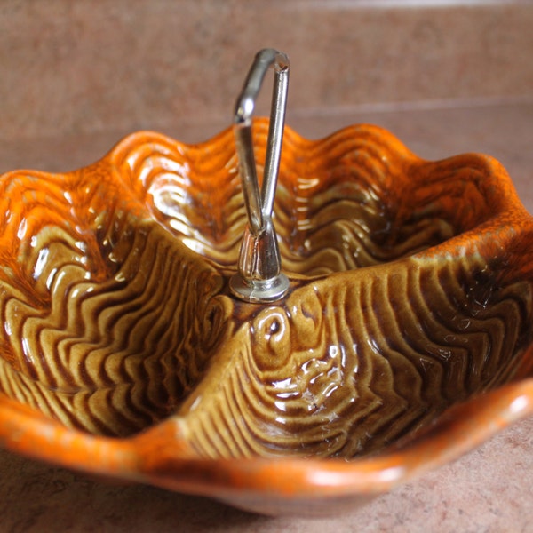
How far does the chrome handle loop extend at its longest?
Roughly 9.8 cm at its longest.
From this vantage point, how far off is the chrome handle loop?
It's about 44.5 cm away.
